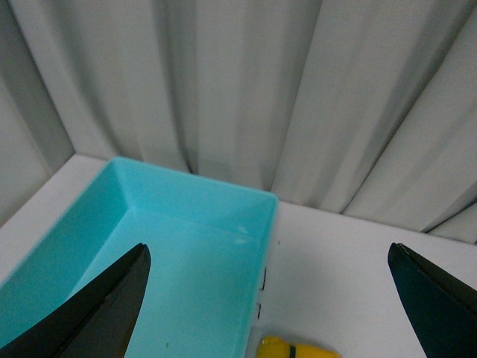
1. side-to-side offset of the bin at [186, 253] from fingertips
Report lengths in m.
Left by 0.084 meters.
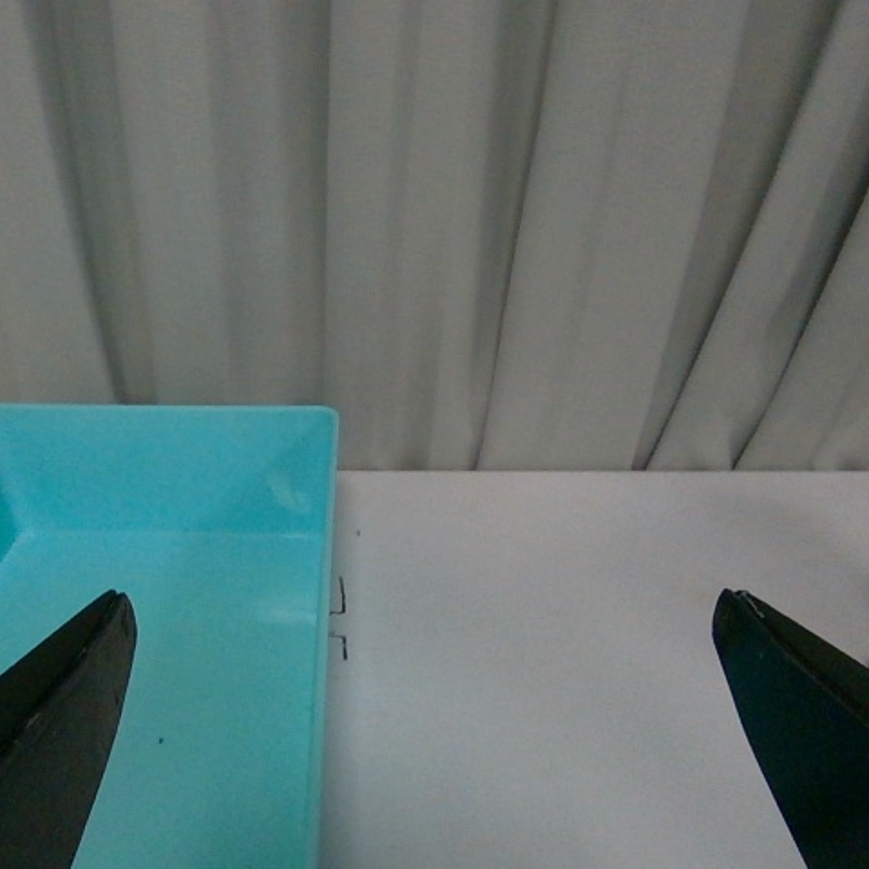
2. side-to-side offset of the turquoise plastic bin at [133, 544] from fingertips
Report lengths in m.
Left by 0.160 meters.
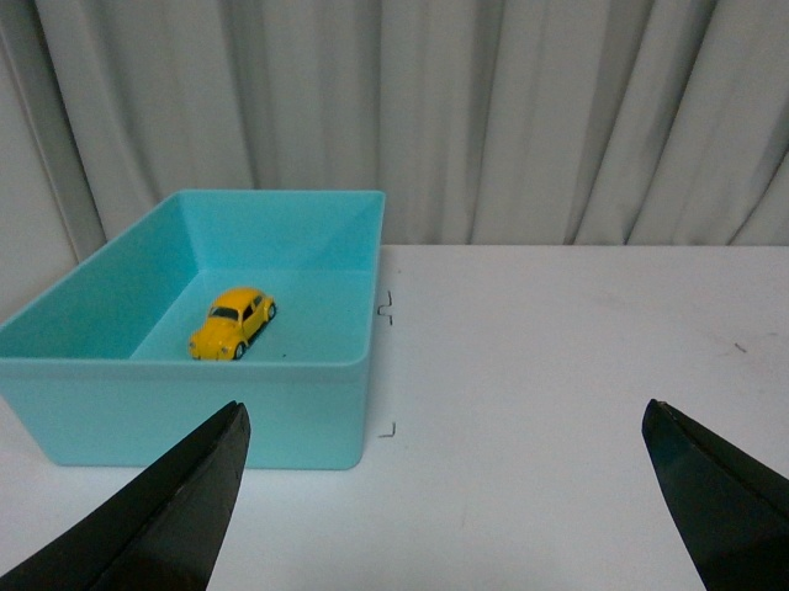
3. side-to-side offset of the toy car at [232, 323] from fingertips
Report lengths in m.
Left by 0.151 meters.
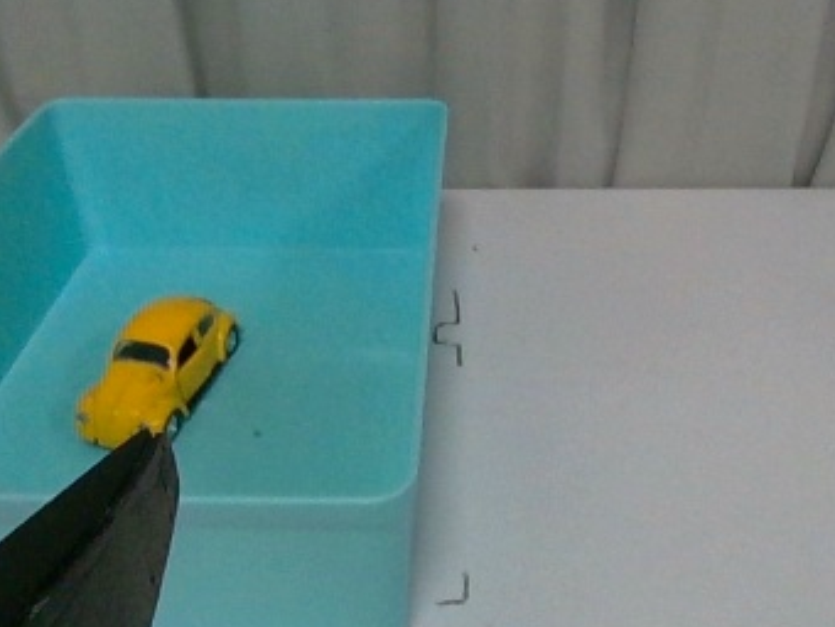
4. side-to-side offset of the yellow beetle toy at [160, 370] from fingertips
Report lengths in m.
Left by 0.149 meters.
